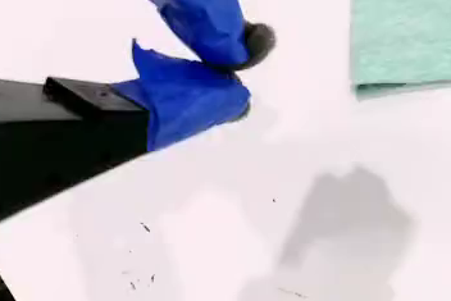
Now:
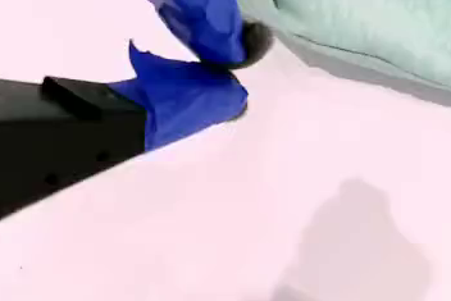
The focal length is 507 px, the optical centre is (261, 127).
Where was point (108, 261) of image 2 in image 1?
[442, 229]
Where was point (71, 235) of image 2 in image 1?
[369, 164]
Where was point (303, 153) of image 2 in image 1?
out of view
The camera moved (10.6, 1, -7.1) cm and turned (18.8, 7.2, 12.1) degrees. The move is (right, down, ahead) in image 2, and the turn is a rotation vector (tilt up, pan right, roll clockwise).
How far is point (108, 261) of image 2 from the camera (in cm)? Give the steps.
Match in image 1: (442, 229)
Lens distortion: small
Without the rotation = (442, 229) rotated by (-18.8, -7.2, -12.1) degrees = (426, 373)
Disparity in x = 426 - 108 = 318 px
Pixels from centre = 426 - 261 = 165 px
Depth = (focal length * move right - pixels from centre * move ahead) / disparity = (507 * 10.6 - 165 * (-7.1)) / 318 = (5374.2 - (-1171.5)) / 318 = 6545.7 / 318 = 20.6 cm
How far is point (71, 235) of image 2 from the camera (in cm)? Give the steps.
Match in image 1: (369, 164)
Lens distortion: small
Without the rotation = (369, 164) rotated by (-18.8, -7.2, -12.1) degrees = (333, 319)
Disparity in x = 333 - 71 = 262 px
Pixels from centre = 333 - 261 = 72 px
Depth = (focal length * move right - pixels from centre * move ahead) / disparity = (507 * 10.6 - 72 * (-7.1)) / 262 = (5374.2 - (-511.2)) / 262 = 5885.4 / 262 = 22.5 cm
